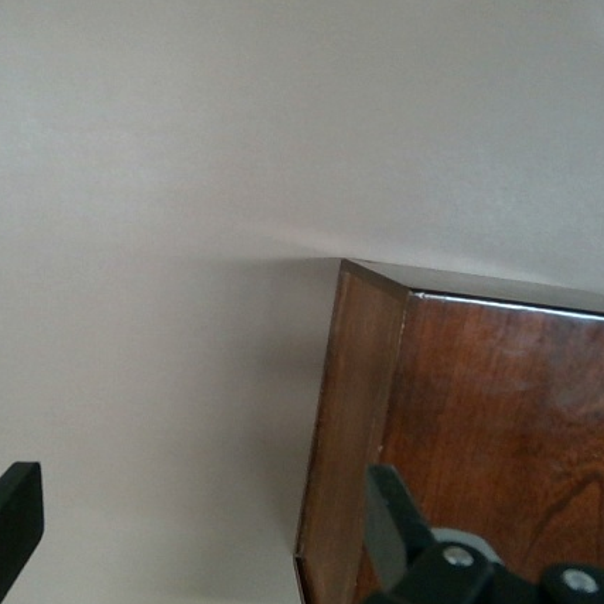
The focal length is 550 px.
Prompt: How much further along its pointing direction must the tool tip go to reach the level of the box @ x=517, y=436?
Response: 8.4 inches

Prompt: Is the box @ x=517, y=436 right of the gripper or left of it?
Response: Right

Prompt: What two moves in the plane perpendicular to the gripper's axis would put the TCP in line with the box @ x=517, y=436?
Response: Right 8.1 inches, down 2.4 inches

